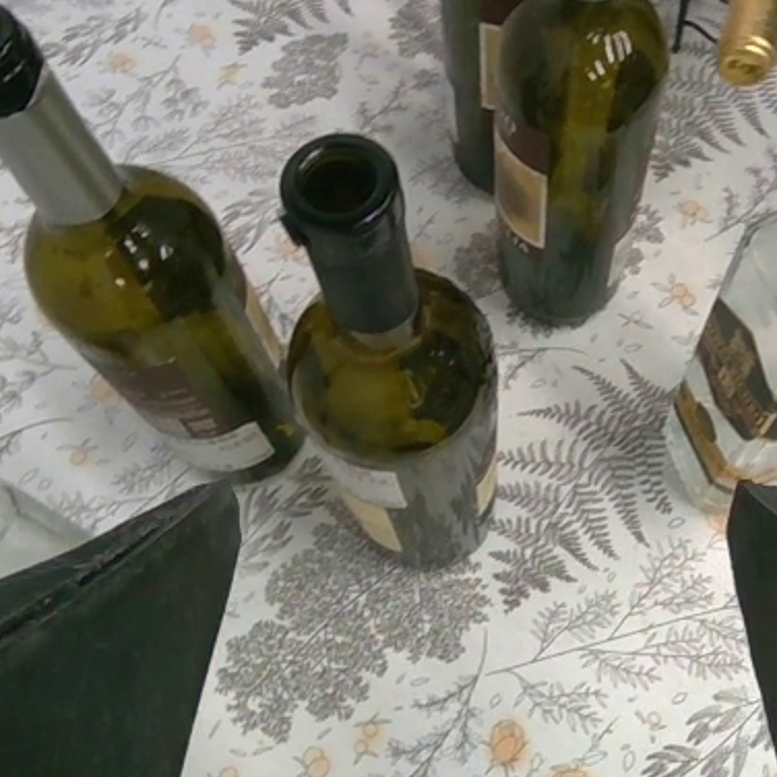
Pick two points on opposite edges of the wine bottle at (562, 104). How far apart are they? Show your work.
Real size ≈ 6.6 cm
Endpoints: (499, 102), (658, 109)
Size in the image = √((658 - 499)² + (109 - 102)²) = 159 px
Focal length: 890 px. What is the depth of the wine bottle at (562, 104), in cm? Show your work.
Distance = focal length · real size / size in the image = 890 · 6.6 / 159 = 36.9 cm
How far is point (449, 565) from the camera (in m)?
0.462
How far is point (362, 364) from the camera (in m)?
0.281
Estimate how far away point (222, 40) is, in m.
0.618
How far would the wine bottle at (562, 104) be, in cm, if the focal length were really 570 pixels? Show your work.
Distance = focal length · real size / size in the image = 570 · 6.6 / 159 = 23.7 cm
